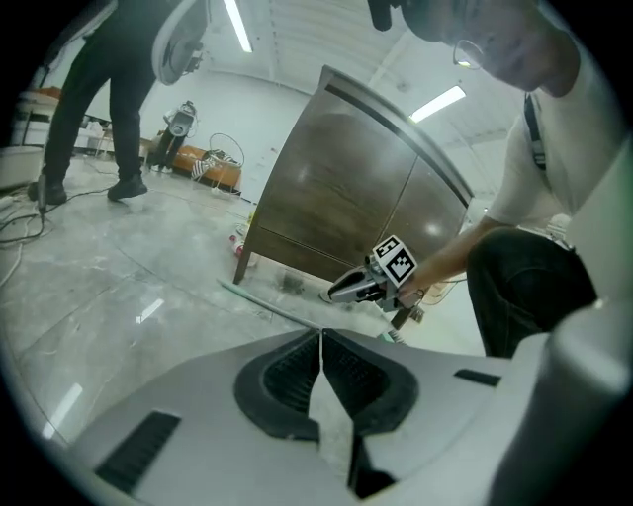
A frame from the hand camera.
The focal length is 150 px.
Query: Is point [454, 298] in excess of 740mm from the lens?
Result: Yes
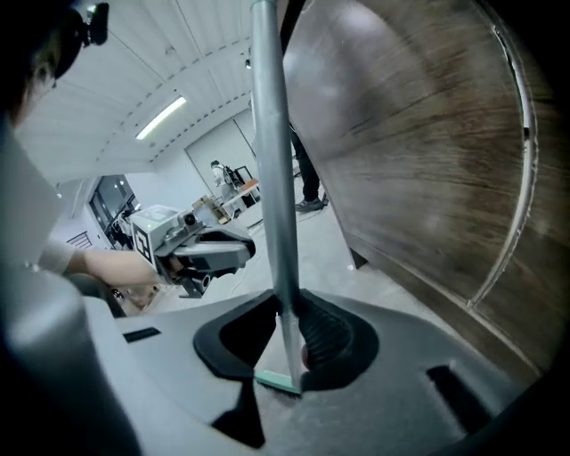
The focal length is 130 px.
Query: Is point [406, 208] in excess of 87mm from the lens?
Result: Yes
